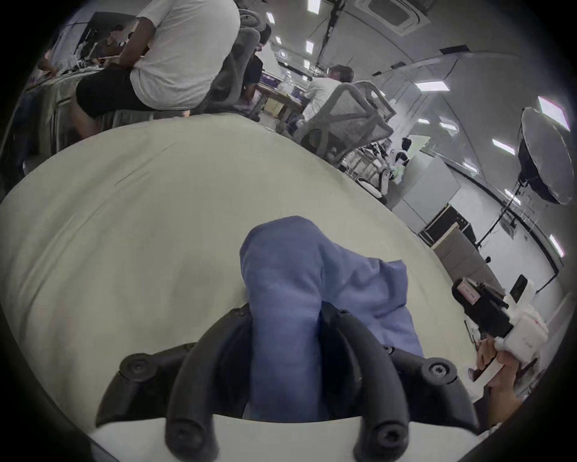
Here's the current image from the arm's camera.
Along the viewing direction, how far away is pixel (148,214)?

Maybe 14 centimetres.

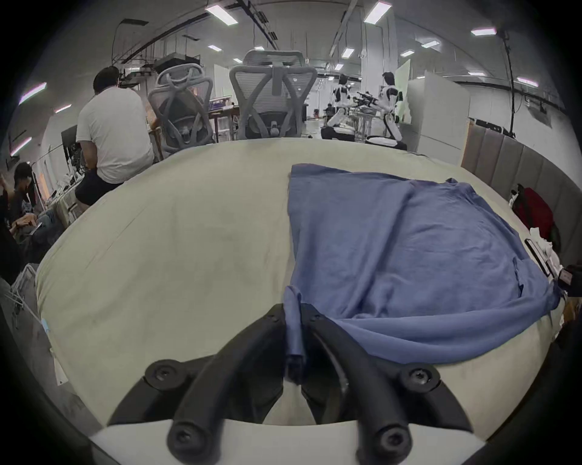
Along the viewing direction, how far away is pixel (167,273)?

Maybe 17 centimetres.

